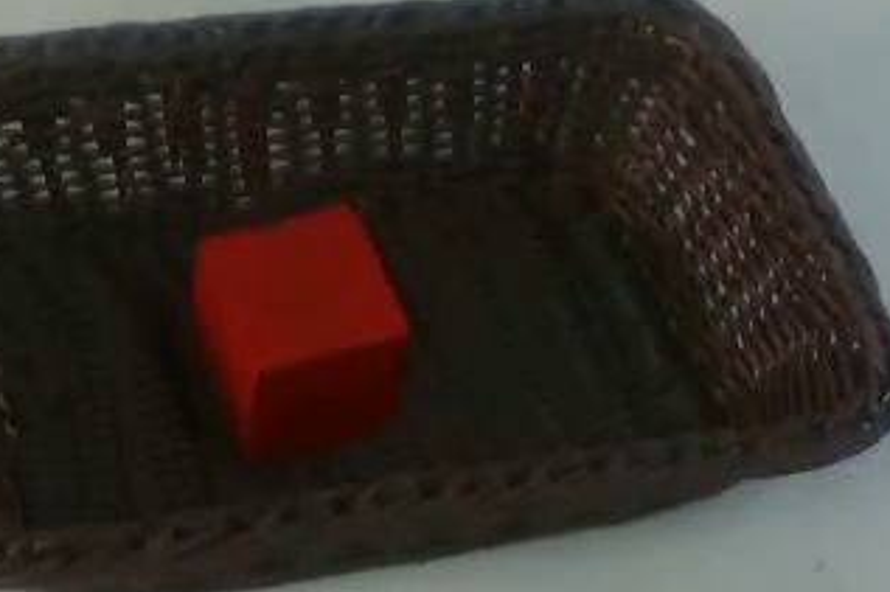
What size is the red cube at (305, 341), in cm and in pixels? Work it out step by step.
Real size ≈ 6.8 cm
Endpoints: (278, 224), (331, 446)
Apparent size = √((331 − 278)² + (446 − 224)²) = 228 px
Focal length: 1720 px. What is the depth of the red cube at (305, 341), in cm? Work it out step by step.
Depth = focal length × real size / apparent size = 1720 × 6.8 / 228 = 51.3 cm
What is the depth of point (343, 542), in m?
0.458
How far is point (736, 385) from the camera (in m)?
0.549
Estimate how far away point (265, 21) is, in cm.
54.9
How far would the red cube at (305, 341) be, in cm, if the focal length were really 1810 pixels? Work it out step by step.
Depth = focal length × real size / apparent size = 1810 × 6.8 / 228 = 54.0 cm
